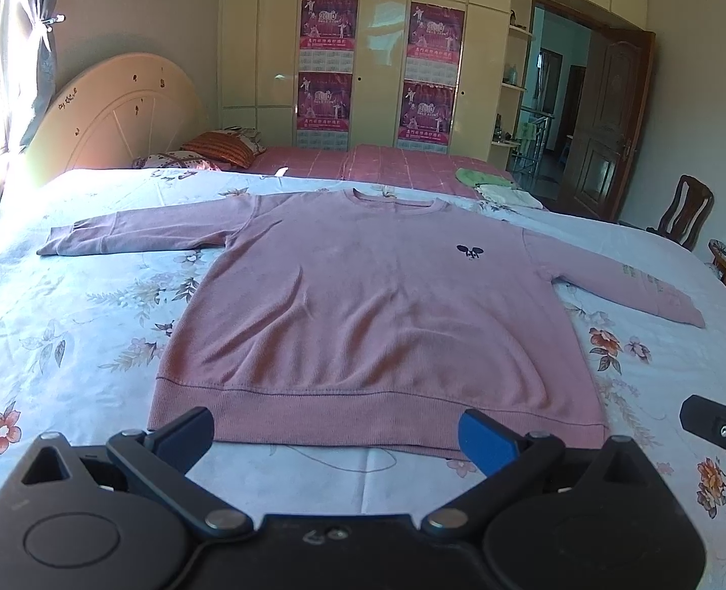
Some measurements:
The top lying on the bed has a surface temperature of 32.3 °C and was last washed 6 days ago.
**Question:** Is the cream headboard near x=121, y=116 or is the pink long-sleeved sweatshirt near x=373, y=313 the farther one from the camera?
**Answer:** cream headboard

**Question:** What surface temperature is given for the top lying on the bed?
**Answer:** Its surface temperature is given as 32.3 °C.

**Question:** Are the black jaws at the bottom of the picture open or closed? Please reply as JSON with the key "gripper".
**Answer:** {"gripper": "open"}

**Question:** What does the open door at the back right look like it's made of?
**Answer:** The door looks like it is made of brown wood.

**Question:** Where along the depth axis is the point at x=351, y=49, counting from the camera, in meters?
**Answer:** 2.16

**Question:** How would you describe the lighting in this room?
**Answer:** Daylight from the left, dimmer at the back

**Question:** How far is the point at x=351, y=49 away from the floral sheet near x=45, y=333, in meters?
**Answer:** 2.52

**Question:** I want to know how far the point at x=81, y=304 is from the camera. In meters, please.
**Answer:** 0.38

